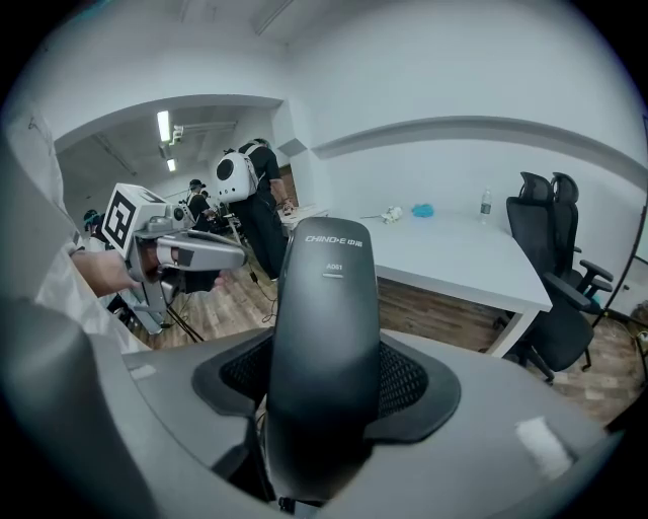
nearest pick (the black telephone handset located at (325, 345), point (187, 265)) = black telephone handset located at (325, 345)
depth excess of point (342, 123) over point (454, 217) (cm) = 37.8
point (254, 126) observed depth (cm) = 207.6
